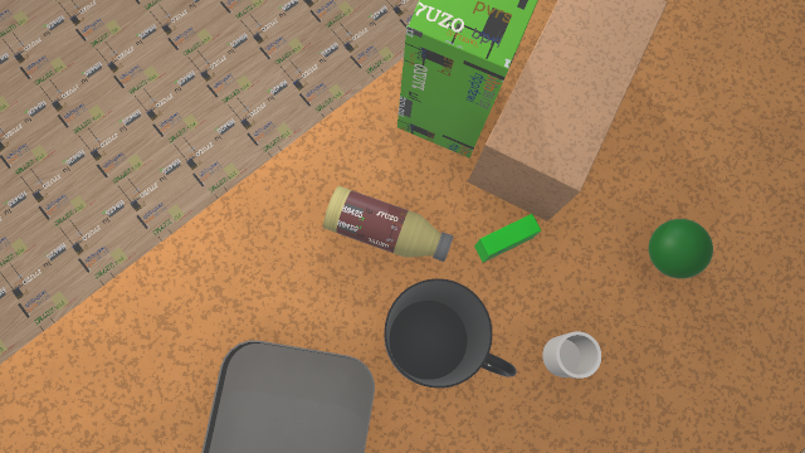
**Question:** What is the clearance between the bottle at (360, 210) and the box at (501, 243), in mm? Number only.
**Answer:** 27

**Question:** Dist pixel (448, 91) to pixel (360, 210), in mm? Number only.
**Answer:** 158

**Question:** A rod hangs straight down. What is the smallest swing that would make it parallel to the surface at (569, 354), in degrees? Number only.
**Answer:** 90

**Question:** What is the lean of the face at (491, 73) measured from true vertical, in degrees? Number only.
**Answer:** 0

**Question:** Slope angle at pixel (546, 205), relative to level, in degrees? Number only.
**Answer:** 90

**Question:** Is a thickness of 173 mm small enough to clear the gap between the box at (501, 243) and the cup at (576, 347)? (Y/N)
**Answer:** N.

